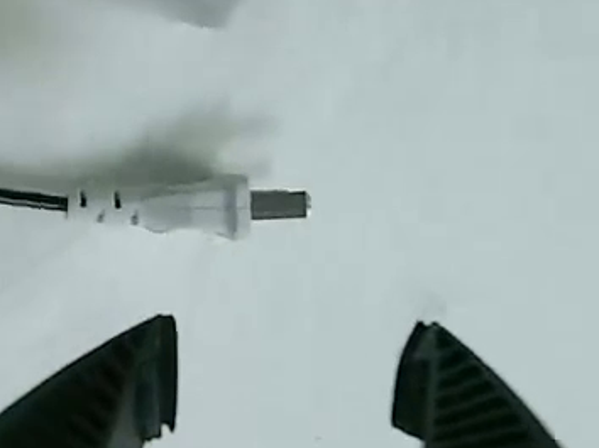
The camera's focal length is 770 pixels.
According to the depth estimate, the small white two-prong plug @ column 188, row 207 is 170 millimetres from the camera.
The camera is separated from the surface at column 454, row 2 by 208 millimetres.
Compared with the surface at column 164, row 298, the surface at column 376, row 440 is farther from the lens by 79 millimetres.
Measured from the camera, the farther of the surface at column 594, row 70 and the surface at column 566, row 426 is the surface at column 566, row 426.
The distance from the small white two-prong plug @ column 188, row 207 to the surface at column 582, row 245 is 174 millimetres.
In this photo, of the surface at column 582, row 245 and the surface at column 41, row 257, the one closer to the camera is the surface at column 41, row 257.
